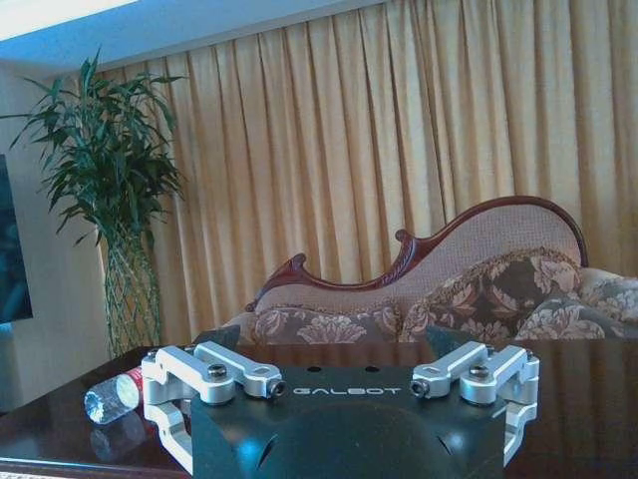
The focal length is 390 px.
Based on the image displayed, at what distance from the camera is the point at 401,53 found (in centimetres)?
236.3

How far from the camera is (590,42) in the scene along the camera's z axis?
2.15 m

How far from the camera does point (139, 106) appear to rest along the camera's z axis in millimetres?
2661

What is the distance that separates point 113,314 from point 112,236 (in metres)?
0.46

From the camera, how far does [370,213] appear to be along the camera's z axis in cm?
252.2

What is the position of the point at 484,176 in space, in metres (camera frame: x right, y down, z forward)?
(1.039, -0.403, 2.368)

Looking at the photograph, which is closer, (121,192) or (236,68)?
(121,192)

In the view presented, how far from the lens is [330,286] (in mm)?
2086

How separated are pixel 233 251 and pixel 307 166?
0.82 metres

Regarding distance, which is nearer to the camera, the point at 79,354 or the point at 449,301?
the point at 449,301

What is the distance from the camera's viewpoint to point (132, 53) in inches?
102.30

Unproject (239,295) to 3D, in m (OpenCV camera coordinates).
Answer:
(-0.546, 0.392, 2.850)

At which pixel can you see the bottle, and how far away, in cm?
(116, 390), 64.8 cm

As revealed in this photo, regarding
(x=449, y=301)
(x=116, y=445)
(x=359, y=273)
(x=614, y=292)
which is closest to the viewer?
(x=116, y=445)

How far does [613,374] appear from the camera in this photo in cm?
61.6

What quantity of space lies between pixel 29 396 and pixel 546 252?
117.25 inches

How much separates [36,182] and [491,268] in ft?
9.30

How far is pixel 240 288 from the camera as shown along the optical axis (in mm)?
2844
